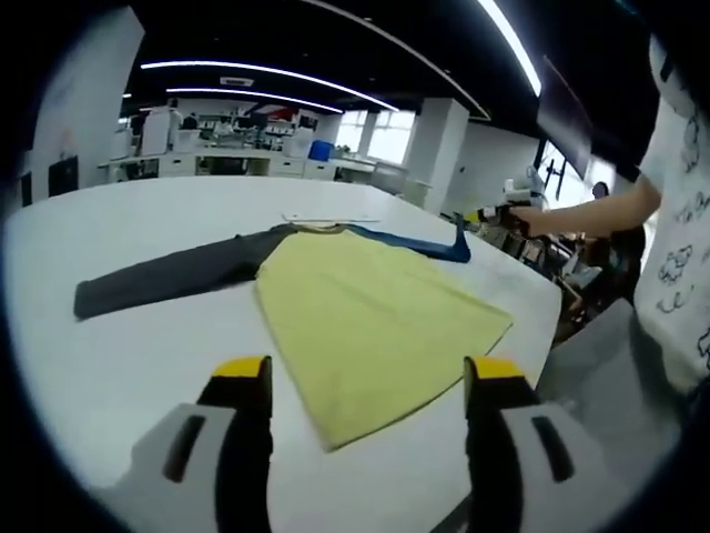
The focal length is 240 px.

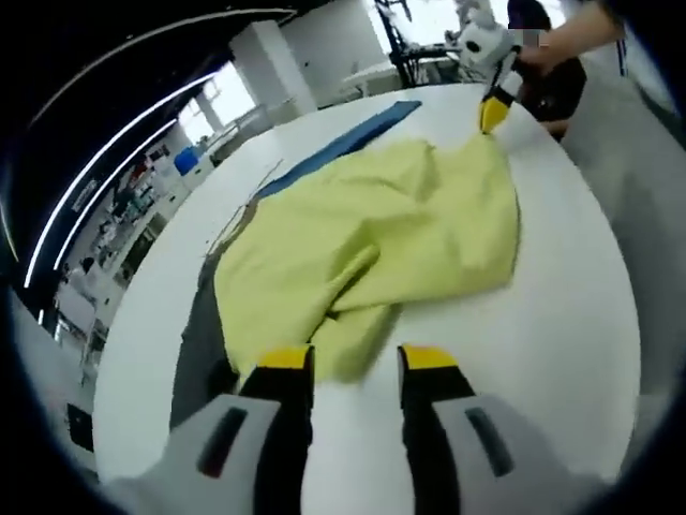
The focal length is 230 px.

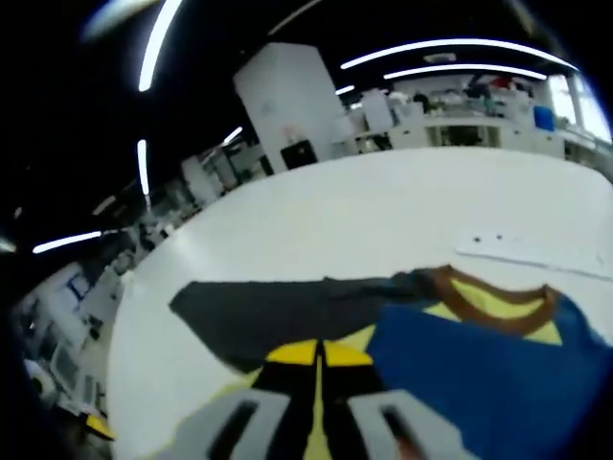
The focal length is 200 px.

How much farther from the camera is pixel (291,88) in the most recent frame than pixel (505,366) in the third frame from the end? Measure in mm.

1903 mm

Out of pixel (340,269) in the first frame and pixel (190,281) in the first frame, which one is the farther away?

pixel (340,269) in the first frame

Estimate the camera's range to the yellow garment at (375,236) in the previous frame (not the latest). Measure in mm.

199 mm

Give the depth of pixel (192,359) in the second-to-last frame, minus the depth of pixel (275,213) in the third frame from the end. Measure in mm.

-360 mm

